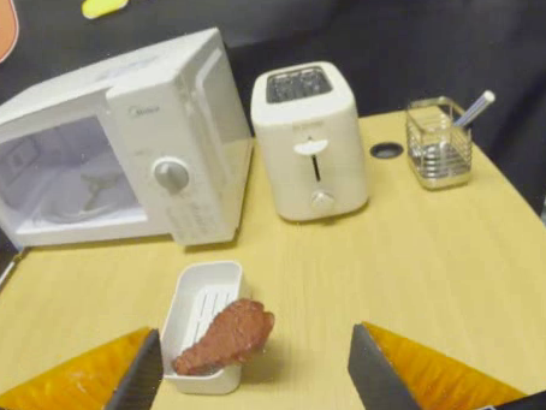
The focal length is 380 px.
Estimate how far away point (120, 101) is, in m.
0.384
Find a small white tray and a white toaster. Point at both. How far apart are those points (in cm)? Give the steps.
Small white tray: at (211, 286), depth ≈ 42.7 cm
White toaster: at (316, 124), depth ≈ 42.8 cm
Gap in the image plane ≈ 24.4 cm
Depth gap = 42.8 - 42.7 = 0.1 cm
Distance = sqrt(gap in the image plane^2 + depth gap^2) = sqrt(24.4^2 + 0.1^2) = 24.4 cm
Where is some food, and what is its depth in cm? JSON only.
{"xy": [237, 334], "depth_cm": 28.0}
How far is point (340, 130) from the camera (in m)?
0.429
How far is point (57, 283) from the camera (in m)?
0.504
